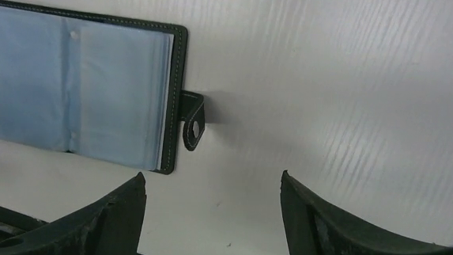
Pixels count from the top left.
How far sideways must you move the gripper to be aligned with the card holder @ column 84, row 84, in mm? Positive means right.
-91
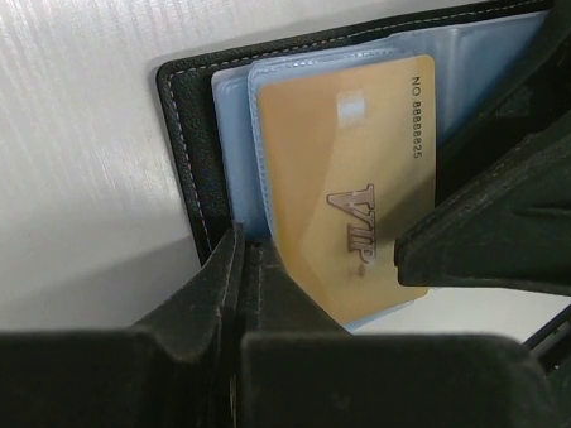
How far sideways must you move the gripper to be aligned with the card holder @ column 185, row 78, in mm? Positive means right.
-18
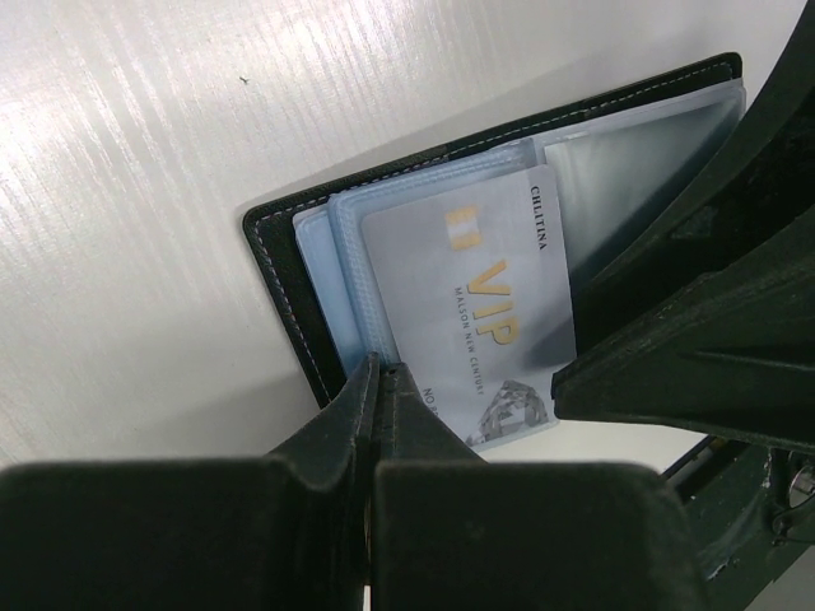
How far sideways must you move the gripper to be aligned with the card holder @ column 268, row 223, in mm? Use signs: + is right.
-31
